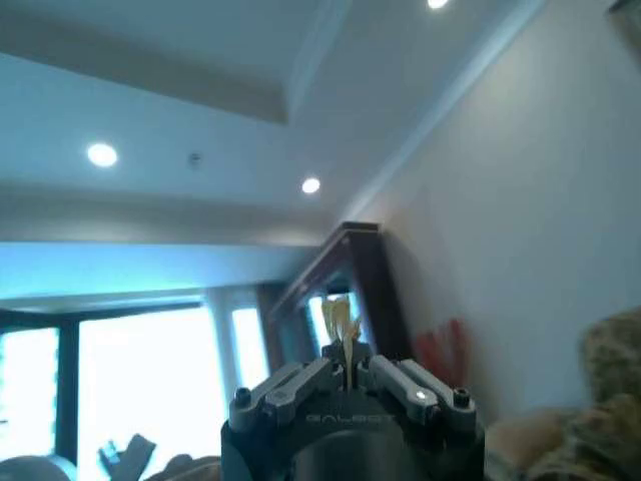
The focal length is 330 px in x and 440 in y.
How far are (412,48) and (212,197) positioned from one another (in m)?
1.726

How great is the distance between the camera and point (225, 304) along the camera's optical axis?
3.835m

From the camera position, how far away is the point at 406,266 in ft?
8.836

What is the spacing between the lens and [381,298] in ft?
8.560

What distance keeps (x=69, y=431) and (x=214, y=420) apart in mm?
1226

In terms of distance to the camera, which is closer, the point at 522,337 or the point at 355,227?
the point at 522,337

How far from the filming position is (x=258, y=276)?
359.8 cm

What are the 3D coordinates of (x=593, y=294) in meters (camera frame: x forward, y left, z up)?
(1.678, -1.394, -0.183)

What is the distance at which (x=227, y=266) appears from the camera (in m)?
3.174

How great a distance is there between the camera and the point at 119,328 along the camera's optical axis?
322.0 cm

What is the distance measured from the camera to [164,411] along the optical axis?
3.225 m

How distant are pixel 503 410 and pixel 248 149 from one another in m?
2.146

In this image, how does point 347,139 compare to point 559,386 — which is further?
point 347,139

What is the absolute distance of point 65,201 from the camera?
2220 millimetres

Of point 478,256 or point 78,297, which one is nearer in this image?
point 478,256

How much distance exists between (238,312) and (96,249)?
5.840ft

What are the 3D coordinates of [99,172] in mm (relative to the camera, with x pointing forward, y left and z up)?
(2127, 1479, 366)
